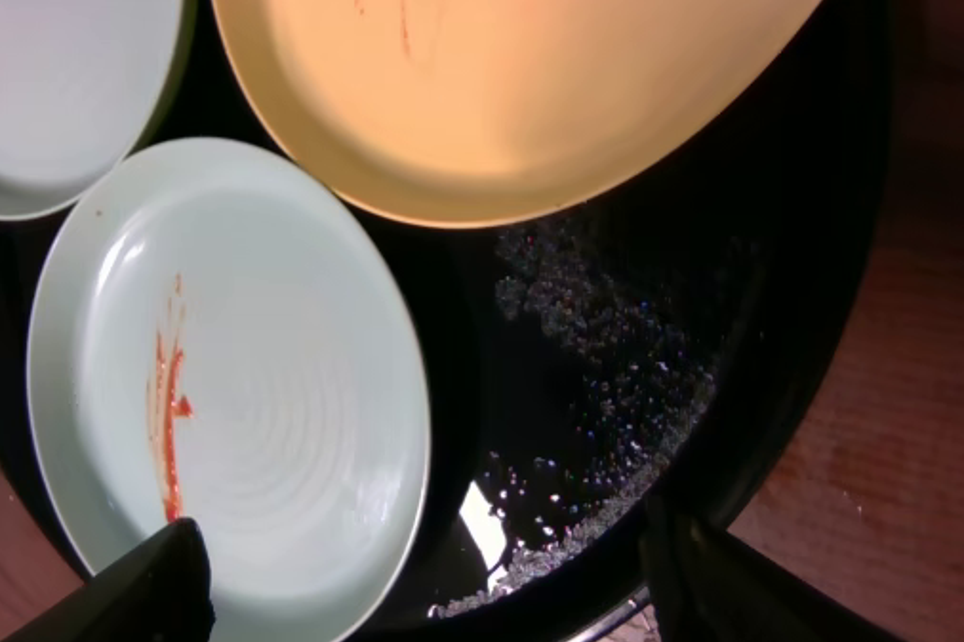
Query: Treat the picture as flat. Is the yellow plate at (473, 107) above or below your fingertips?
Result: above
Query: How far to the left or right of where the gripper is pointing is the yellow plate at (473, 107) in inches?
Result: right by 0.7 inches
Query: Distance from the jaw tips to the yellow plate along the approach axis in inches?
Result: approx. 4.5 inches
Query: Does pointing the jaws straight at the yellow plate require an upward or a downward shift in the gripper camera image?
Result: up
